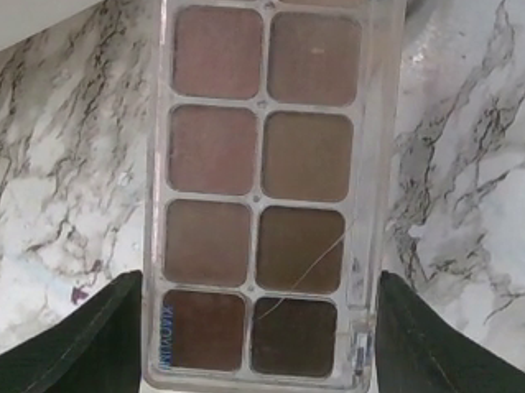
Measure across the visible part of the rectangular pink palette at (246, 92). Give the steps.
True size ≈ 5.2 cm
Edges: (156, 86), (394, 104)
Size in the image = √((394 - 156)² + (104 - 86)²) = 239 px
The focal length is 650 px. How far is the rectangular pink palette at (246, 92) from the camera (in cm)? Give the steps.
Depth = focal length · true size / size in the image = 650 · 5.2 / 239 = 14.1 cm
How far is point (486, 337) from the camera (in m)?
0.280
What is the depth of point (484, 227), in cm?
28.7
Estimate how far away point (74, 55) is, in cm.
34.4
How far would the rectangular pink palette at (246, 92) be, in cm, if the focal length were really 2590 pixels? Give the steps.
Depth = focal length · true size / size in the image = 2590 · 5.2 / 239 = 56.4 cm
